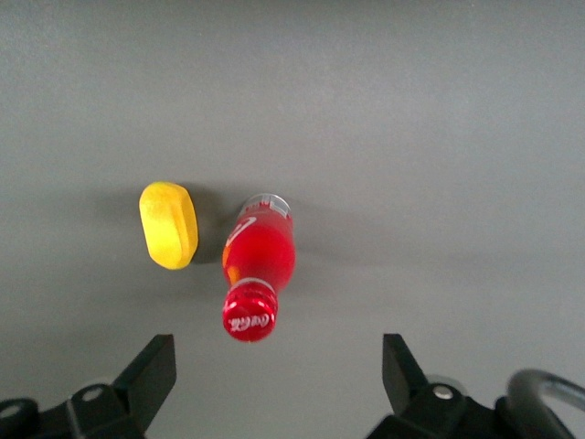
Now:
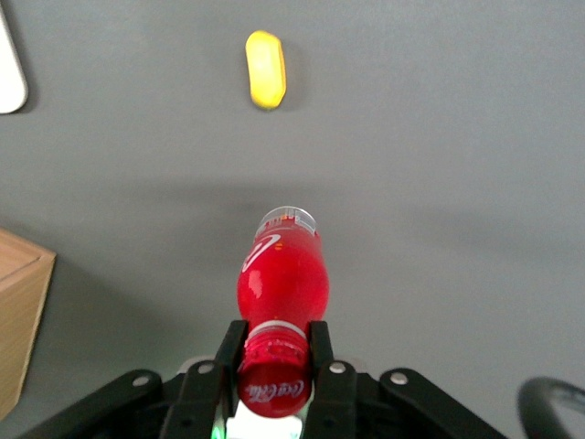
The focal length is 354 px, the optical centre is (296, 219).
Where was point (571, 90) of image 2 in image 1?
[524, 231]
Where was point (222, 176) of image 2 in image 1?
[125, 339]
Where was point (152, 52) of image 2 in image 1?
[20, 198]
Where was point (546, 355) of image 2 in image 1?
out of view
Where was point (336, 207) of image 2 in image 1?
[272, 365]
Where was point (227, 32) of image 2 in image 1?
[120, 176]
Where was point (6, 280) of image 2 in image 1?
out of view
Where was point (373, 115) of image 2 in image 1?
[308, 265]
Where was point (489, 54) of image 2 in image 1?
[436, 197]
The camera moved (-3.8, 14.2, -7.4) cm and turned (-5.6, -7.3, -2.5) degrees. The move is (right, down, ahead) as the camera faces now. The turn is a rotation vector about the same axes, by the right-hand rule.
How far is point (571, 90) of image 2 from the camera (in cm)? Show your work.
In image 1: (524, 231)
Lens distortion: small
With the camera's turn undone = (524, 231) rotated by (5.6, 7.3, 2.5) degrees = (594, 208)
Shift in y = 208 - 90 = 118 px
Pixels from centre = 208 - 219 = -11 px
Depth = (focal length * move down - pixels from centre * move ahead) / shift = (354 * 14.2 - (-11) * (-7.4)) / 118 = (5026.8 - 81.4) / 118 = 4945.4 / 118 = 41.9 cm
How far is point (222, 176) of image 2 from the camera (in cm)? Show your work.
In image 1: (125, 339)
Lens distortion: small
With the camera's turn undone = (125, 339) rotated by (5.6, 7.3, 2.5) degrees = (177, 291)
Shift in y = 291 - 176 = 115 px
Pixels from centre = 291 - 219 = 72 px
Depth = (focal length * move down - pixels from centre * move ahead) / shift = (354 * 14.2 - 72 * (-7.4)) / 115 = (5026.8 - (-532.8)) / 115 = 5559.6 / 115 = 48.3 cm
